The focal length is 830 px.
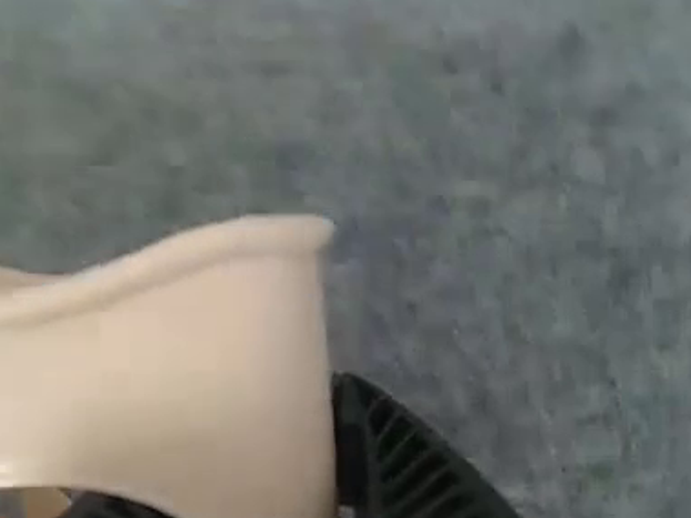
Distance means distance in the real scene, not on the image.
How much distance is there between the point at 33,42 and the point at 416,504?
0.195 metres

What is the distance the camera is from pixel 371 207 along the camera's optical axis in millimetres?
220

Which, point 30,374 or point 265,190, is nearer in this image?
point 30,374

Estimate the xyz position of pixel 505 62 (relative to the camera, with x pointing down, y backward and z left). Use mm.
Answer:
(-52, -221, -42)

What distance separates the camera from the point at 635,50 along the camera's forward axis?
21.7 centimetres

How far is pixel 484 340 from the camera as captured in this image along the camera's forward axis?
0.684 feet

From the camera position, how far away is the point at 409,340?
210mm

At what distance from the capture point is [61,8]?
243 millimetres

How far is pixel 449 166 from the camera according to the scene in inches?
8.61

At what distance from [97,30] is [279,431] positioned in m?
0.172

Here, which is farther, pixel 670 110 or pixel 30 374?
pixel 670 110

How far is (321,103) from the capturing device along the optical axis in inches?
8.92

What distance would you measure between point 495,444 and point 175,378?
0.123 meters

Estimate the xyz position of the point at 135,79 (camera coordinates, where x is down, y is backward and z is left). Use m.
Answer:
(-0.051, -0.236, 0.060)

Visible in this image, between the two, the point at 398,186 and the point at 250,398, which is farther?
the point at 398,186

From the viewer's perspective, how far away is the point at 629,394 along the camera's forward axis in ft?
0.667

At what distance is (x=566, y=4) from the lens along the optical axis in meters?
0.222

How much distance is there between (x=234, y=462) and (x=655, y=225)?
5.65 inches

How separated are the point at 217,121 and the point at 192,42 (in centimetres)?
2.5

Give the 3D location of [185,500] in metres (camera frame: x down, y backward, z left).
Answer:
(0.029, -0.100, 0.020)

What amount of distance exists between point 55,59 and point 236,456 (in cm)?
17.5
